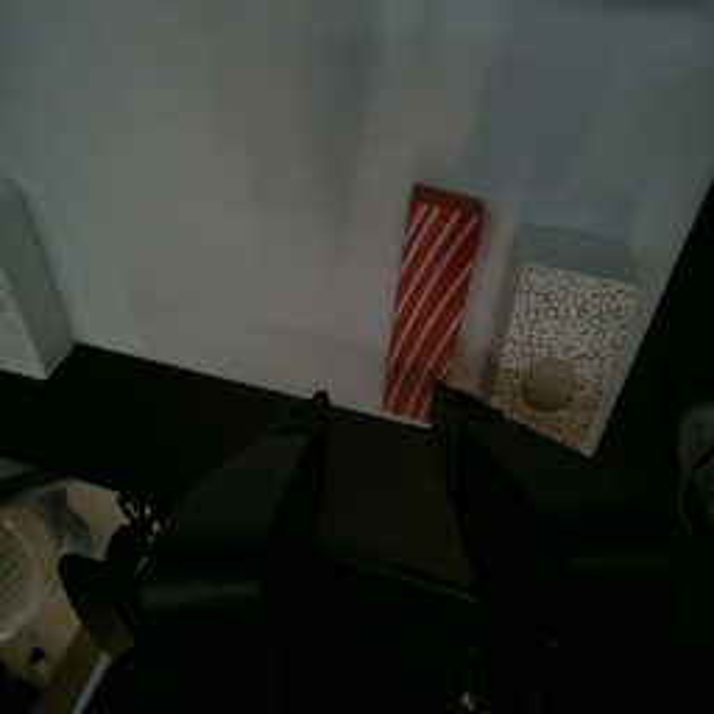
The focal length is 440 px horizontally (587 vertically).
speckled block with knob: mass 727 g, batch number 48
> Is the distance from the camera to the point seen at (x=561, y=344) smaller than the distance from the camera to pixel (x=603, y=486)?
No
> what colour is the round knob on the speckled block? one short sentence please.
the round knob is tan.
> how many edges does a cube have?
12 edges
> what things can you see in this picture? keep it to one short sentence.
there's a striped block, a speckled block with a round knob, part of another pale block, a pale surface and dark gripper jaws.
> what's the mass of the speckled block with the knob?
727 g
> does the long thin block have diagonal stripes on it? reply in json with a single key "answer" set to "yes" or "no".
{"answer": "yes"}
